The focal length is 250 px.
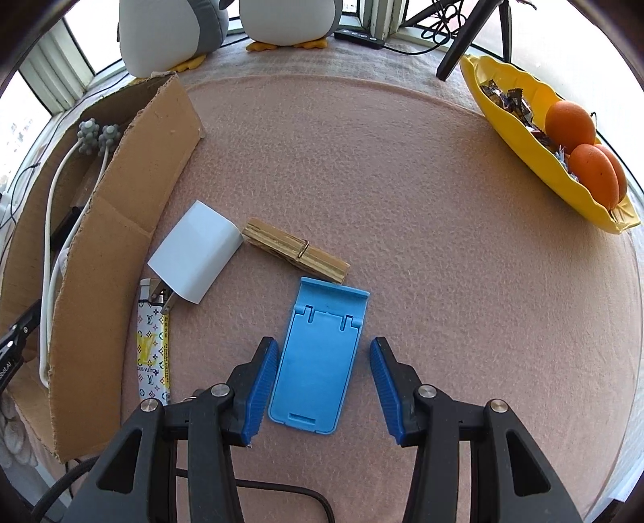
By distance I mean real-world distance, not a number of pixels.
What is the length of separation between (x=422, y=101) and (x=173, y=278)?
0.790ft

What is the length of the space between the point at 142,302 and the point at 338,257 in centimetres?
11.9

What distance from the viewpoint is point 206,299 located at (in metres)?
0.129

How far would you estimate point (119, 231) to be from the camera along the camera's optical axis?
3.96 inches

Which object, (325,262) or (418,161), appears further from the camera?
(418,161)

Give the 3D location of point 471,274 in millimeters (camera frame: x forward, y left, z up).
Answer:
(133, -90, 4)

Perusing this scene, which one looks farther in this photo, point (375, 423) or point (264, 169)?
point (264, 169)

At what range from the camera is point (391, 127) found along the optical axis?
6.32 inches

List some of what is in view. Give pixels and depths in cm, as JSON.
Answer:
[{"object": "blue phone stand", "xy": [322, 358], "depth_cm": 11.7}]

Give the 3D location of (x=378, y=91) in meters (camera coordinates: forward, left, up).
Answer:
(0.173, -0.050, 0.170)

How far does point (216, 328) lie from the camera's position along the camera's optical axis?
0.126 meters

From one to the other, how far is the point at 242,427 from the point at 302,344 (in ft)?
0.192

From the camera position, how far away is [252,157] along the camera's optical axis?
0.153 metres

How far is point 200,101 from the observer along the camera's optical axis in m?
0.175

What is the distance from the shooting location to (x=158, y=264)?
11.0cm

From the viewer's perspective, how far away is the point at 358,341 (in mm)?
119

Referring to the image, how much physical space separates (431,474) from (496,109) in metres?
0.211

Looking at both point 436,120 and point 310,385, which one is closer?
point 310,385
